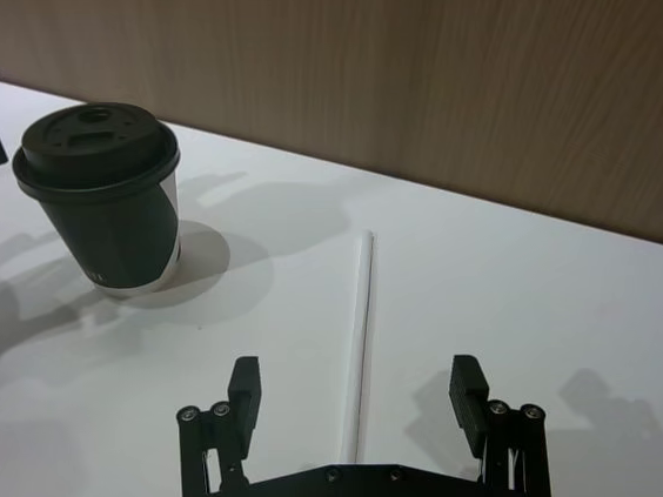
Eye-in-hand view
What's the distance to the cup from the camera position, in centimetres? 22.6
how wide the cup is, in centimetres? 8.1
